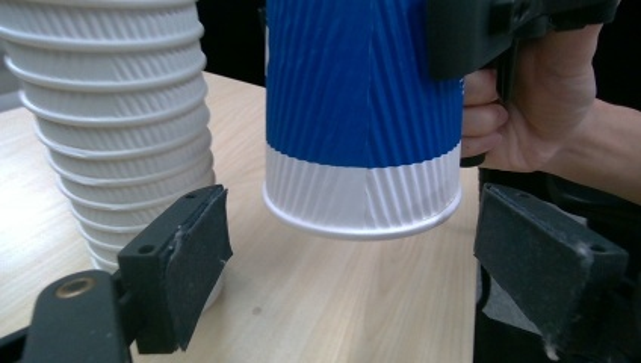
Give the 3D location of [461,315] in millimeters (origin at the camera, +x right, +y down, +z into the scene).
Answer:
(110, 105, 256)

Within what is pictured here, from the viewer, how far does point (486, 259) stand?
0.083m

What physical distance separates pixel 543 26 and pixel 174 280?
0.430 feet

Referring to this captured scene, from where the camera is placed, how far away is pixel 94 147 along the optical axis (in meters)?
0.140

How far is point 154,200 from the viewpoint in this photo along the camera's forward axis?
16.3 centimetres

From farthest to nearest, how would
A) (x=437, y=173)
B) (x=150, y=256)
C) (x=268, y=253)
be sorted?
(x=268, y=253) > (x=437, y=173) > (x=150, y=256)

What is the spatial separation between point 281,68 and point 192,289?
61mm

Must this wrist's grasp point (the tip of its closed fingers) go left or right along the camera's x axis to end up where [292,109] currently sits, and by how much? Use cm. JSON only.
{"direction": "left", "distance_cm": 1.8}

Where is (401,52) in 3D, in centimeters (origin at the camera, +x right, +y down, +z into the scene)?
(2.0, -3.2, 8.0)

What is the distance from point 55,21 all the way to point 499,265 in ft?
0.528

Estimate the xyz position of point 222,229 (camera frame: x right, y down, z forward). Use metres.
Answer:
(-0.028, 0.013, 0.093)

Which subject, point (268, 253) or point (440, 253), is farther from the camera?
point (440, 253)

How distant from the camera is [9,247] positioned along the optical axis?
25.8 cm

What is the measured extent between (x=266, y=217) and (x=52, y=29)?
0.228m

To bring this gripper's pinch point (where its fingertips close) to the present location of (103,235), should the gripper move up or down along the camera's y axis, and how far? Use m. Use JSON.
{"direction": "down", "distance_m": 0.020}

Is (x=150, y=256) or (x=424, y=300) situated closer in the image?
(x=150, y=256)

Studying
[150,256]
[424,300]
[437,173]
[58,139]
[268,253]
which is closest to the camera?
[150,256]

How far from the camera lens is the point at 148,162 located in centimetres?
15.1

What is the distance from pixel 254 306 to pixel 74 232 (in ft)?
0.565

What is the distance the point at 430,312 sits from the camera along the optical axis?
25.5cm

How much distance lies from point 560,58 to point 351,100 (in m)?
0.124

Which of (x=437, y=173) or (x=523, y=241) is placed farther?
(x=437, y=173)

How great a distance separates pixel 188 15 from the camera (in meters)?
0.141

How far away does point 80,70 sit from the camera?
0.404ft

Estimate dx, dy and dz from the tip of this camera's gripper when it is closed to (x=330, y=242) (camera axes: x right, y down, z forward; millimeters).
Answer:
(-1, 49, 190)

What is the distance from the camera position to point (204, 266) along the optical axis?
0.267 feet

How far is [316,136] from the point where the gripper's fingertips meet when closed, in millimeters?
32
